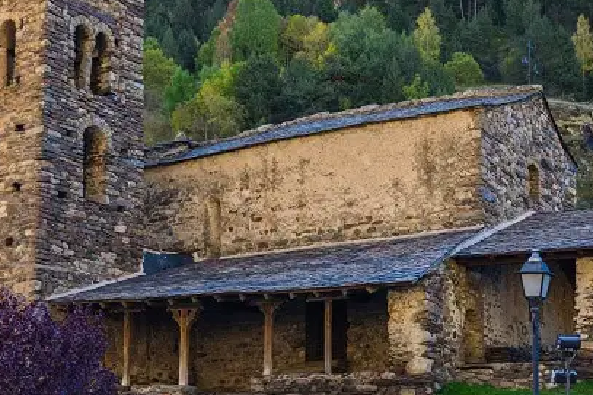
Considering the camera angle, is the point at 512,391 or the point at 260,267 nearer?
the point at 512,391

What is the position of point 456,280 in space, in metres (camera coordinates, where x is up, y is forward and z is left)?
(-1.79, 25.80, -3.46)

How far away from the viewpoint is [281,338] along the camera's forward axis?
2916 cm

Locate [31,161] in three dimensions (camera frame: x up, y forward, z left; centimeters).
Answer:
(92, 3038, 672)

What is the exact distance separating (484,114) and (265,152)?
249 inches

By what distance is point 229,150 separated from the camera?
32.4m

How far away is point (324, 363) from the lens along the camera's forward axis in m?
27.3

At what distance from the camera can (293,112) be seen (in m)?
65.2

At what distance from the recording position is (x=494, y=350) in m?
26.6

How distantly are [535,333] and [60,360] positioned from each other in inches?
293

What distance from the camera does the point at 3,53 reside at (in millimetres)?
32299

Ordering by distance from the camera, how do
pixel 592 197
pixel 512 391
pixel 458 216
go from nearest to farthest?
1. pixel 512 391
2. pixel 458 216
3. pixel 592 197

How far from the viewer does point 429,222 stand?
2853 cm

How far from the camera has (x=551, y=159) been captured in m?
32.6

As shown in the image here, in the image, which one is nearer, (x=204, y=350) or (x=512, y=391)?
(x=512, y=391)

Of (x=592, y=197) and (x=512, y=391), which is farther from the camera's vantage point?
(x=592, y=197)

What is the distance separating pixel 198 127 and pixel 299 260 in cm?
3799

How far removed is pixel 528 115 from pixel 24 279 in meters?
13.4

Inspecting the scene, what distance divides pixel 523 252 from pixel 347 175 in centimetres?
669

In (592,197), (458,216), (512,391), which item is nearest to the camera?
(512,391)

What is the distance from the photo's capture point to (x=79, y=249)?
30.8 metres

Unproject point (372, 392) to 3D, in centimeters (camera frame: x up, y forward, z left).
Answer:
(-394, 2422, -153)

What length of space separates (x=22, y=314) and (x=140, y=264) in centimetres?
1241
